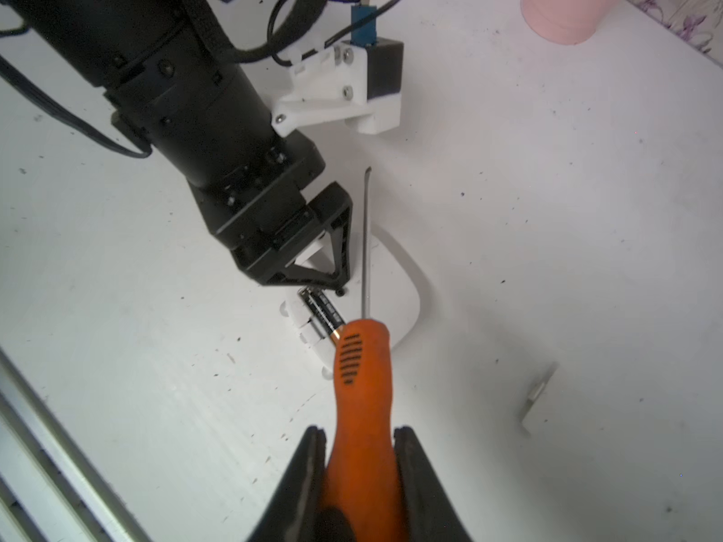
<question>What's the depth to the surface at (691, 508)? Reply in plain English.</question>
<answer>The estimated depth of the surface at (691, 508) from the camera is 24.8 cm.</answer>
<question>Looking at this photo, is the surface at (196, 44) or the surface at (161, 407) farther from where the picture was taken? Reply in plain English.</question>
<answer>As for the surface at (196, 44) and the surface at (161, 407), the farther away is the surface at (161, 407).</answer>
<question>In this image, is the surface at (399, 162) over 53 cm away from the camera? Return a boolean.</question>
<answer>False</answer>
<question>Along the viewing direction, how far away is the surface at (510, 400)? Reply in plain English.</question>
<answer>The surface at (510, 400) appears at a camera distance of 25.5 cm.</answer>
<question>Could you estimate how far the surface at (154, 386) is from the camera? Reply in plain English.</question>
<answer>Judging by eye, the surface at (154, 386) is 23.7 cm from the camera.</answer>
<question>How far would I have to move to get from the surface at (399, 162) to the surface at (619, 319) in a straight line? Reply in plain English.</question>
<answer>The real-world distance between the surface at (399, 162) and the surface at (619, 319) is approximately 24.0 cm.</answer>
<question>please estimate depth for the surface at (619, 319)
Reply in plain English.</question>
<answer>Relative to the camera, the surface at (619, 319) sits at a depth of 28.0 cm.</answer>
